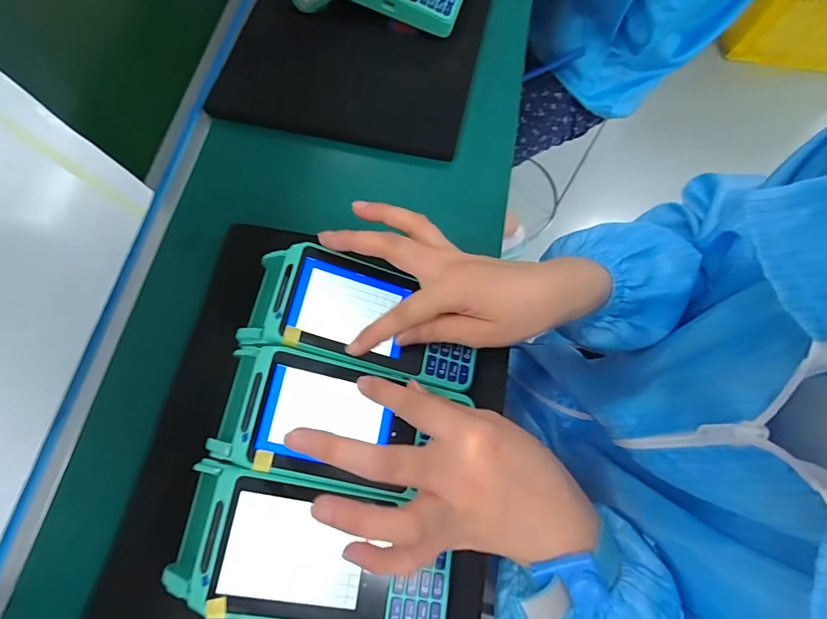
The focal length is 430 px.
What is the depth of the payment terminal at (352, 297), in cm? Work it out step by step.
Edges: (254, 303), (477, 356)
True size: about 16.4 cm
Apparent size = sqrt((477 - 254)^2 + (356 - 303)^2) = 229 px
Distance = focal length * true size / apparent size = 430 * 16.4 / 229 = 30.8 cm
